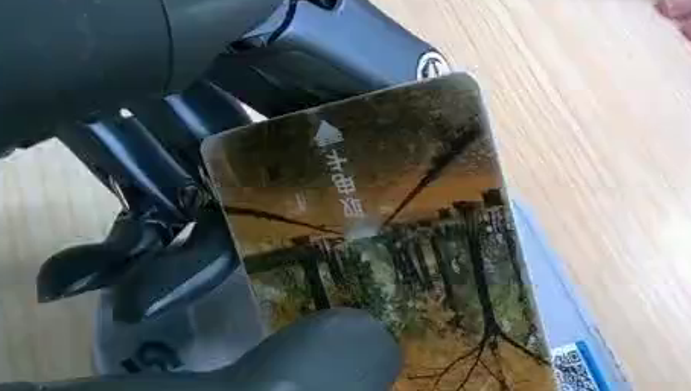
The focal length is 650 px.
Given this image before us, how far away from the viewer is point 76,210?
8.23 inches

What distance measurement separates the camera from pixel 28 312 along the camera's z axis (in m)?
0.18

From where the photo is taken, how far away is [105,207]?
21.1cm

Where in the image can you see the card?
(398,312)

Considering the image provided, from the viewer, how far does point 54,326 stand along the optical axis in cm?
18.5
